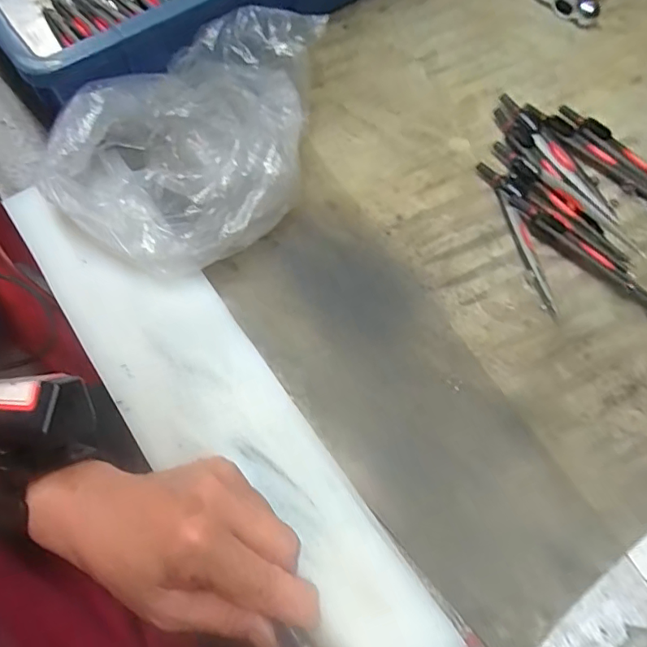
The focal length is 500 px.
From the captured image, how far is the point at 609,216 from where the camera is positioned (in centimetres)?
39.7

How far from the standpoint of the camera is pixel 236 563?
19.9 cm

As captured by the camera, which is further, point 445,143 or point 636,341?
point 445,143

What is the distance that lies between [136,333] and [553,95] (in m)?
0.387

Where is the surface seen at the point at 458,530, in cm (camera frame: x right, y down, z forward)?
(7.8, 12.3, 30.2)

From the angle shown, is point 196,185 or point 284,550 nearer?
point 284,550

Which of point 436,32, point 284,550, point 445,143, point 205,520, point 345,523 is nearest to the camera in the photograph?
point 205,520

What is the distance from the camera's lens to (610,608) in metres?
0.295

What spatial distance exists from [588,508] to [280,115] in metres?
0.312

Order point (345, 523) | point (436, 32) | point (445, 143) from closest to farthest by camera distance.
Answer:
point (345, 523), point (445, 143), point (436, 32)

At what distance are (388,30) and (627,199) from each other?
9.53 inches

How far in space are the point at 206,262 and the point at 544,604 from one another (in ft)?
0.933

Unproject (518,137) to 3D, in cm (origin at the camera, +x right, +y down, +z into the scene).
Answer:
(14.7, -14.2, 41.4)

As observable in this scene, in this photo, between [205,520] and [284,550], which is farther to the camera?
[284,550]

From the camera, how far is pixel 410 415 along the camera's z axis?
1.064ft

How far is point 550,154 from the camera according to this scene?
0.408 meters

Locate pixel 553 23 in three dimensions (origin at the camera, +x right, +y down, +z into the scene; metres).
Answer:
(0.196, -0.260, 0.475)

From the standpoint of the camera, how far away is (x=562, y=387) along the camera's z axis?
0.346m

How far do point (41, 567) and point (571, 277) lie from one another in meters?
0.381

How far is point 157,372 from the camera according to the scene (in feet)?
1.017

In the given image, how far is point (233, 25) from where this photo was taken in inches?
14.77

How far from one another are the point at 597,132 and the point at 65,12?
45.1 cm

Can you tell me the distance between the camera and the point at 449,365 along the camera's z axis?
0.342 m
